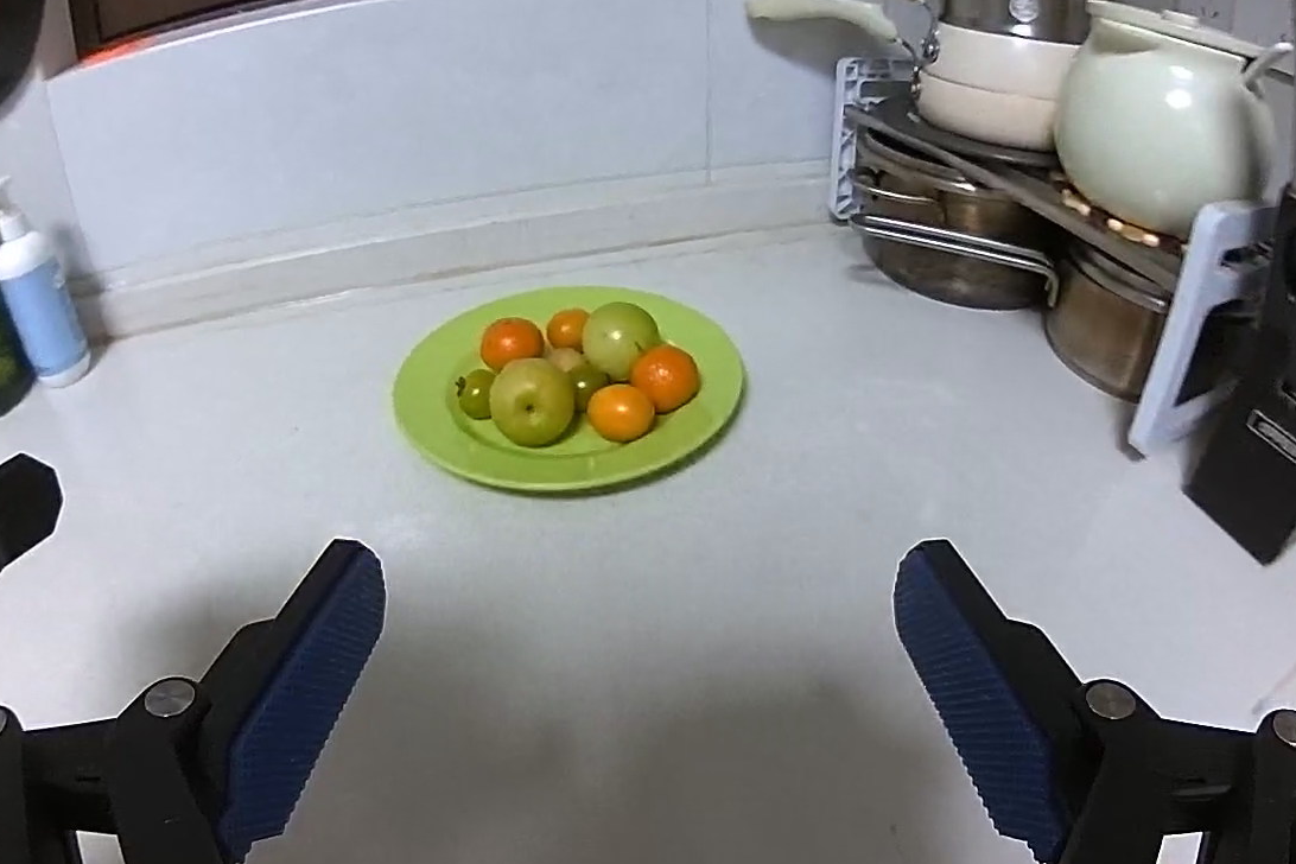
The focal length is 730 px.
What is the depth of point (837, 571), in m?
0.337
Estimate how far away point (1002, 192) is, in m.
0.495
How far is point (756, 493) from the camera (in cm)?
38.9
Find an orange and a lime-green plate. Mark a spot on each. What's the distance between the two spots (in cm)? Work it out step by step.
Orange: pixel (665, 372), depth ≈ 42.8 cm
Lime-green plate: pixel (579, 463), depth ≈ 39.6 cm
Gap in the image plane ≈ 6.8 cm
Depth gap = 42.8 − 39.6 = 3.2 cm
Total distance = √(gap in the image plane² + depth gap²) = √(6.8² + 3.2²) = 7.5 cm
